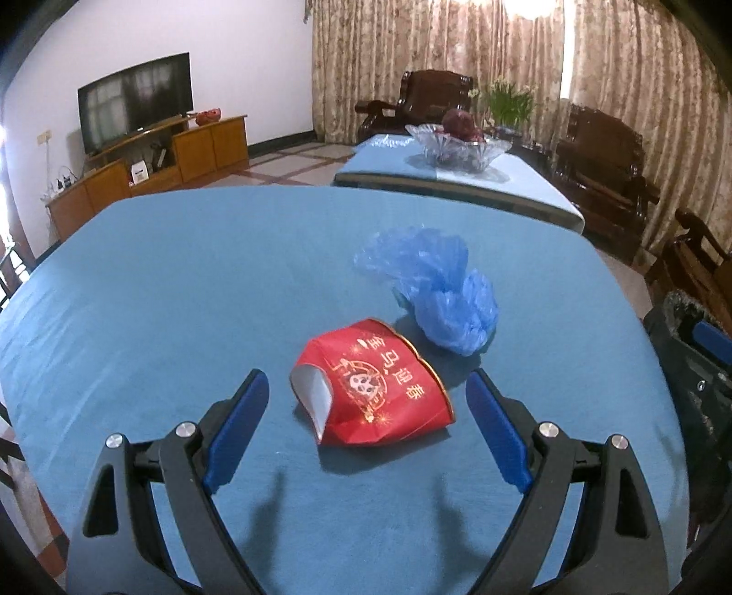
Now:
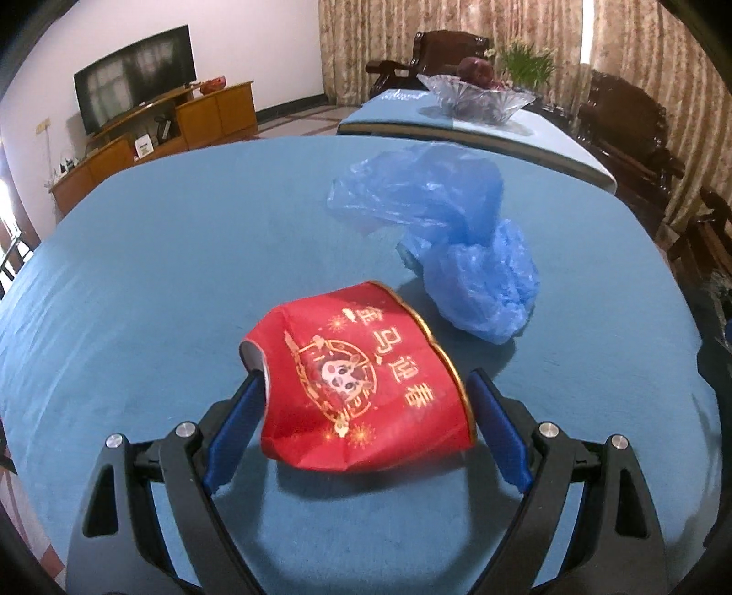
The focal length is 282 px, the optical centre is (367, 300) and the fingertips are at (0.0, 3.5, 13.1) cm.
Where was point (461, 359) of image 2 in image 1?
[440, 367]
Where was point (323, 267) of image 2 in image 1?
[338, 306]
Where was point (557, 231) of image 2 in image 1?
[520, 272]
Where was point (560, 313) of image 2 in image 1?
[520, 333]
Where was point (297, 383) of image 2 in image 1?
[341, 390]
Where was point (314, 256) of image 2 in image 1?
[330, 298]
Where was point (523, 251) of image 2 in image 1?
[485, 292]
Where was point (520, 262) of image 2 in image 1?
[483, 300]
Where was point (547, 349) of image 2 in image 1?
[508, 362]
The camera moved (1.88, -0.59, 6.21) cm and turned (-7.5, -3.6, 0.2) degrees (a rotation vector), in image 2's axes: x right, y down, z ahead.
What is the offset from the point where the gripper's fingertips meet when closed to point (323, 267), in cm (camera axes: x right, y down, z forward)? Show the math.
Match in image 1: (338, 306)
Lens distortion: small
Without the rotation = (338, 306) rotated by (7.5, 3.6, -0.2) degrees = (356, 269)
Parallax in x = 356 - 323 = 33 px
Pixels from centre = 356 - 367 = -11 px
Depth = (focal length · move right - pixels from centre · move ahead) / parallax = (282 · 1.88 - (-11) · 6.21) / 33 = (530.16 - (-68.31)) / 33 = 598.47 / 33 = 18.1 cm
Right of the camera = (x - centre x) · depth / focal length = (323 - 367) · 18.1 / 282 = -2.8 cm
Down from the camera = (y - centre y) · depth / focal length = (267 - 300) · 18.1 / 282 = -2.1 cm
Offset = (right, down, depth) - fingertips = (-2.8, -2.1, 18.1) - (0.0, 3.5, 13.1) = (-2.8, -5.6, 5.0) cm
Is that point where the fingertips would close? no
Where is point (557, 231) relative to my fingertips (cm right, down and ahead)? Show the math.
Match in image 1: (520, 272)
Lens distortion: too large to triangulate
Depth ≈ 21.3 cm
Right of the camera ≈ 17.6 cm
Down from the camera ≈ -6.4 cm
Offset = (right, down, depth) - fingertips = (17.6, -6.4, 21.3) - (0.0, 3.5, 13.1) = (17.6, -9.9, 8.2) cm
Is that point where the fingertips would close? no
